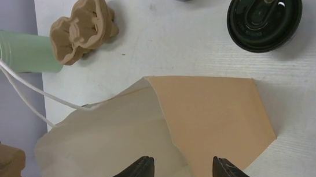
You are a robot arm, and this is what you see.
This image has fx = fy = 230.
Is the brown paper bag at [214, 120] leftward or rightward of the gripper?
right
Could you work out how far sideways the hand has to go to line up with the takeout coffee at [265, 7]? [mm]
98 mm to the right
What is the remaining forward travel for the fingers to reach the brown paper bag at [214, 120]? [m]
about 0.057 m
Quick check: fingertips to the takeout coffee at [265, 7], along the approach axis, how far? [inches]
about 7.4 in
